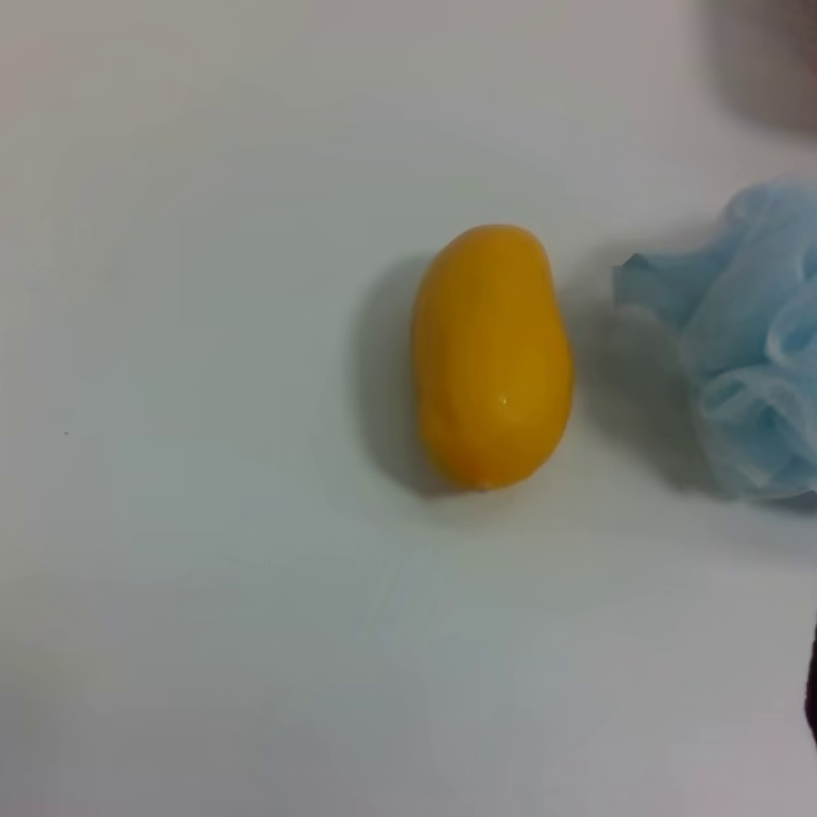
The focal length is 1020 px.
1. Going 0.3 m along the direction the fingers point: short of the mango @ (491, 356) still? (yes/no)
No
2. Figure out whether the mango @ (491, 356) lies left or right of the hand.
right
